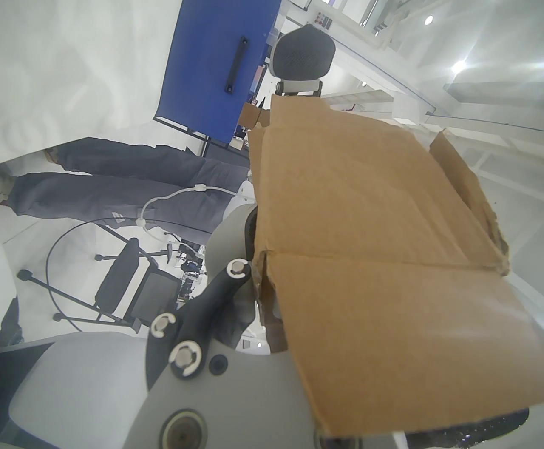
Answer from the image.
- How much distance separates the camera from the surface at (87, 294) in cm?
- 160.9 centimetres
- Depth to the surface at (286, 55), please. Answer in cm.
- 17.4 centimetres
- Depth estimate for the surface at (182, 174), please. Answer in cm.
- 92.0 centimetres
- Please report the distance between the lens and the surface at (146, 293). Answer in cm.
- 181.0 centimetres
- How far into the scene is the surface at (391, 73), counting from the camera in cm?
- 454.5 centimetres
